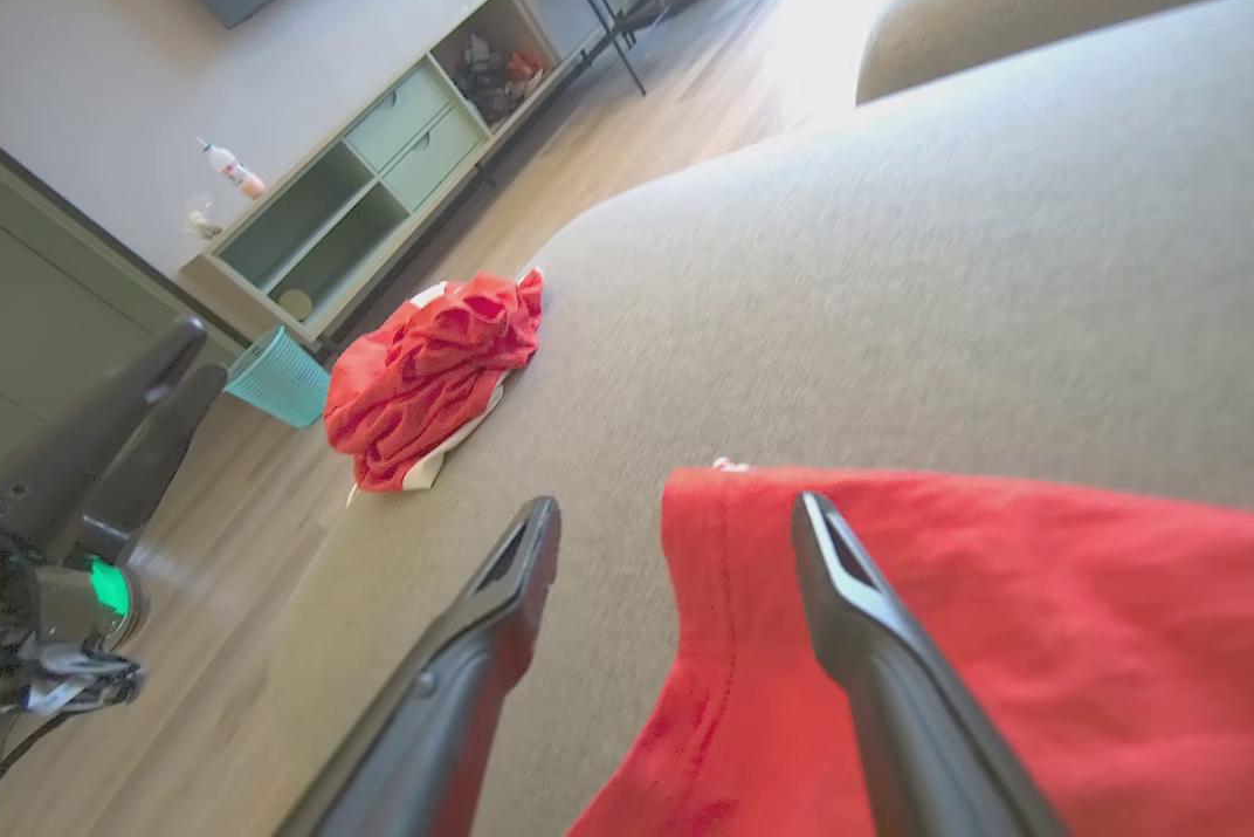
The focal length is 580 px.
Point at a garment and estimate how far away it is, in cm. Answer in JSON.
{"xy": [422, 370], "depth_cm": 34.9}
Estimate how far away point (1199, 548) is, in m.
0.11
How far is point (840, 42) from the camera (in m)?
1.34
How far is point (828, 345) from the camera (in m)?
0.23
